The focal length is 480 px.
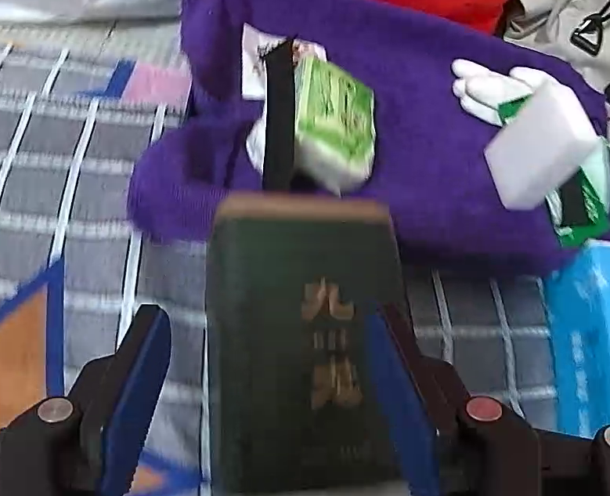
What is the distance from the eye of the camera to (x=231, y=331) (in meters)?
0.17

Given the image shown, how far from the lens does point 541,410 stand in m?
0.25

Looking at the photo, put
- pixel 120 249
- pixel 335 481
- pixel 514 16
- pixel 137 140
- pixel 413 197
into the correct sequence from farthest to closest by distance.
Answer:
pixel 514 16
pixel 413 197
pixel 137 140
pixel 120 249
pixel 335 481

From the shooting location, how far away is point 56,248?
22.2 cm

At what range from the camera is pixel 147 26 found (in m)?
0.31

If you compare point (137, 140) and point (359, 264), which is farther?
point (137, 140)

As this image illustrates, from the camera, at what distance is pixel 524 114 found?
28.7 centimetres

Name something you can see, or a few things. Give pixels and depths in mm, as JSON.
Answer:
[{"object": "dark green pack", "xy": [303, 339], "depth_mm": 173}, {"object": "white block", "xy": [538, 149], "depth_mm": 278}, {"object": "small green pack", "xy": [332, 120], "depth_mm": 253}]

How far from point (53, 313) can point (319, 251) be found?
0.13 m

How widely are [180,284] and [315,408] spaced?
0.10 meters

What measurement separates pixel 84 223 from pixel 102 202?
0.051ft

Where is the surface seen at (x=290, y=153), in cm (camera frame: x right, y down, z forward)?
(-0.8, -4.8, 24.5)

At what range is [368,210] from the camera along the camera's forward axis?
20.9 cm

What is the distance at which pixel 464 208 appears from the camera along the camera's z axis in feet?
0.94

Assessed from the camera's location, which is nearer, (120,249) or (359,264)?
(359,264)

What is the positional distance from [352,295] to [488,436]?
114 millimetres

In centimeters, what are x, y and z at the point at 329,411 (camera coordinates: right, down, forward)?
(0.9, 5.7, 16.2)

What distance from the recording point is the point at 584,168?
1.079 feet
